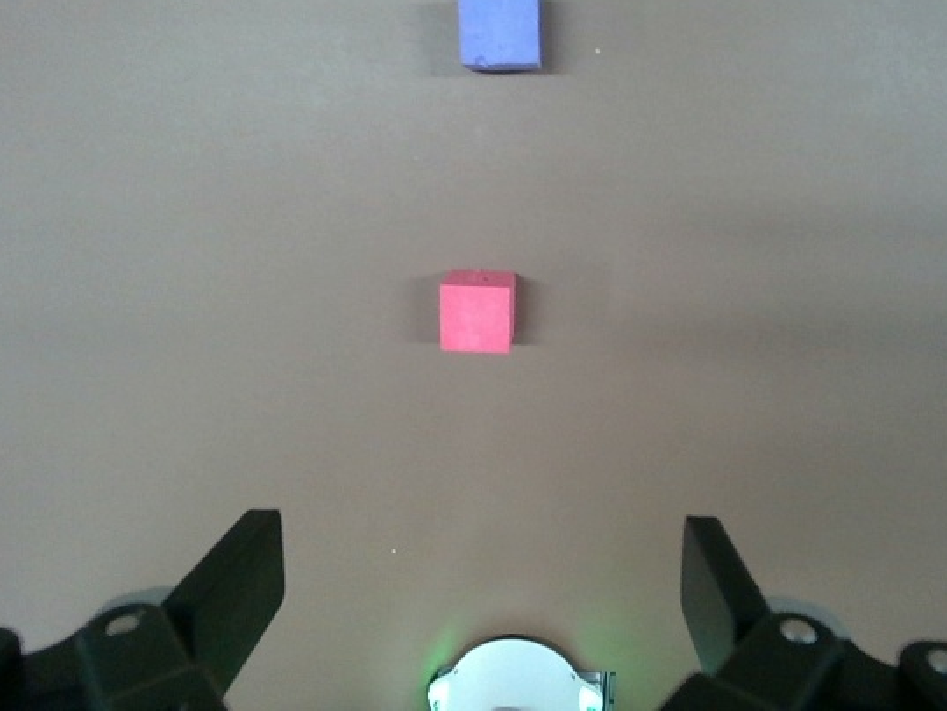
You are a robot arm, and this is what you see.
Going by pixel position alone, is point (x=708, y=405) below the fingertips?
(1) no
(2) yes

(1) no

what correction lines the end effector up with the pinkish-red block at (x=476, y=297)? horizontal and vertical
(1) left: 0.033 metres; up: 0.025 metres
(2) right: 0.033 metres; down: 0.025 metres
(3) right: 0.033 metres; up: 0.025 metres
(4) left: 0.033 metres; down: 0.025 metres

(1) left: 0.033 metres; up: 0.025 metres

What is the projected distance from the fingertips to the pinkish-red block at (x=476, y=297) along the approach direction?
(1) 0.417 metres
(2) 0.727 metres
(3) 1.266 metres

(1) 0.417 metres

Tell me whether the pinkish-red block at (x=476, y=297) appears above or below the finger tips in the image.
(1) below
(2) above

(2) above

